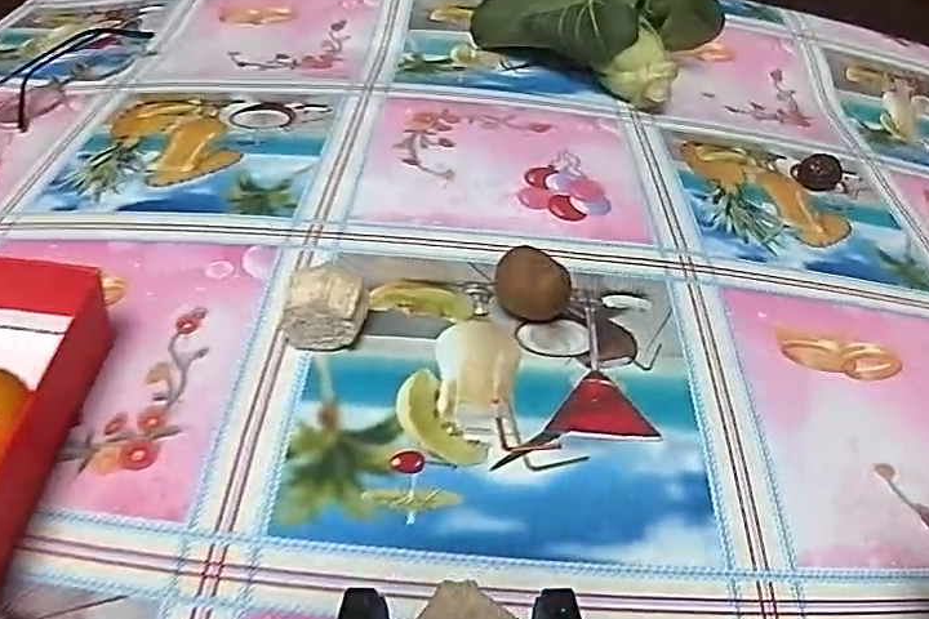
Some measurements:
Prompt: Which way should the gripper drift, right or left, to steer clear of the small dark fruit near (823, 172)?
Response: Left

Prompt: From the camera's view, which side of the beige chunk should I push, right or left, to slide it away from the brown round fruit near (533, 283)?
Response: Right

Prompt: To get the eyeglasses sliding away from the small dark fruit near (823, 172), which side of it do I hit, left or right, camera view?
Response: Right

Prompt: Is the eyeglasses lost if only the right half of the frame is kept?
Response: Yes

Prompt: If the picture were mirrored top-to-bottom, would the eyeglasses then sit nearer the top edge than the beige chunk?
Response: No

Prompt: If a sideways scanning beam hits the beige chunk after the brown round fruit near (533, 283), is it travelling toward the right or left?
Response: Left

